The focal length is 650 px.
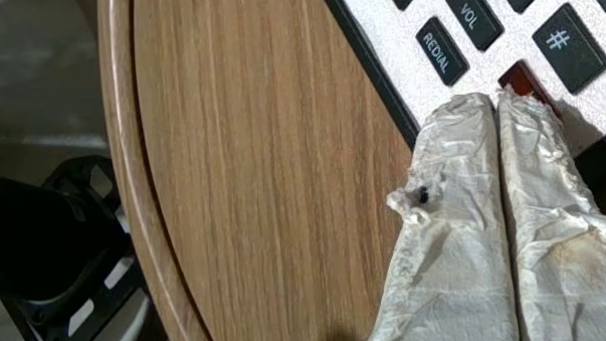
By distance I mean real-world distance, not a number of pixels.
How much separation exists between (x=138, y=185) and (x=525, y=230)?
0.823ft

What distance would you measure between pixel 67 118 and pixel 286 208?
1.401ft

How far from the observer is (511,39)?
12.6cm

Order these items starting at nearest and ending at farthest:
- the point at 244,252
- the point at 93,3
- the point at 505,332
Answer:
the point at 505,332 → the point at 244,252 → the point at 93,3

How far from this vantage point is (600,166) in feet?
0.376

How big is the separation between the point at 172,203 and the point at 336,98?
0.367 ft

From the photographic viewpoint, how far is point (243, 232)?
268 mm

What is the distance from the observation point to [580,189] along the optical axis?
0.088 meters

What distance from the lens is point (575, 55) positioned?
0.114m

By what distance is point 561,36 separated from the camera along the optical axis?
115 millimetres

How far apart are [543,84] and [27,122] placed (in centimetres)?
56.2

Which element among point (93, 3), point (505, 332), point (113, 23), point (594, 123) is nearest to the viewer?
point (505, 332)

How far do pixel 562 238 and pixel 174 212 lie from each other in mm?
236

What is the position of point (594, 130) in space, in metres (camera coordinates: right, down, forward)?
(0.055, -0.007, 0.114)

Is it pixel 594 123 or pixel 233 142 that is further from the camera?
pixel 233 142

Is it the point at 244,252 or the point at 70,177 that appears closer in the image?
the point at 244,252

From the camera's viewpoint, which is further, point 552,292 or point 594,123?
point 594,123

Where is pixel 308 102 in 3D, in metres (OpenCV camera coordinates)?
(0.002, -0.024, 0.233)

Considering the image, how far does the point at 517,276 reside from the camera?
0.082 meters

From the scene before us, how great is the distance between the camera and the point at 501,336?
7.3 centimetres

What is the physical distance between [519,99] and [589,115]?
15 millimetres

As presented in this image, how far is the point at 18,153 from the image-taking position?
62.6 centimetres

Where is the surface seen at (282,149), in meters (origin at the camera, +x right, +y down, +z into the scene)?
(-0.007, -0.008, 0.247)
